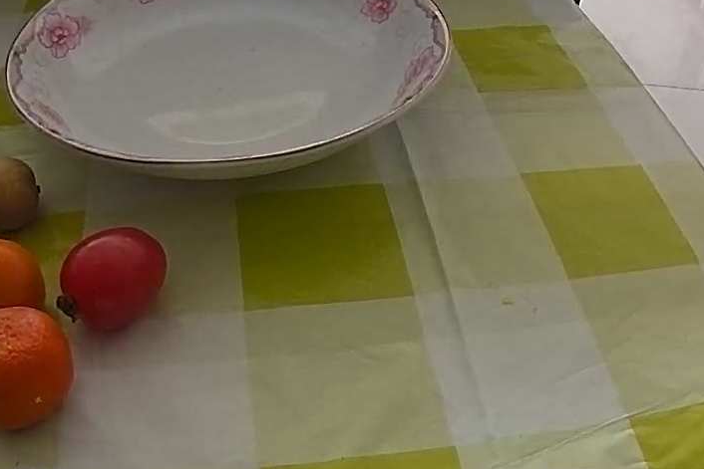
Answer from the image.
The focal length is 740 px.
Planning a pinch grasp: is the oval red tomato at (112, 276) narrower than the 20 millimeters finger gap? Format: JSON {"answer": false}
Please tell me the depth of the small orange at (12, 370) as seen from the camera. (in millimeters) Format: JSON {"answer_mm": 192}
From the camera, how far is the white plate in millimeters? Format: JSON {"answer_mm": 323}
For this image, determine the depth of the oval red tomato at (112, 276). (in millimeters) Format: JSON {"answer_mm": 220}
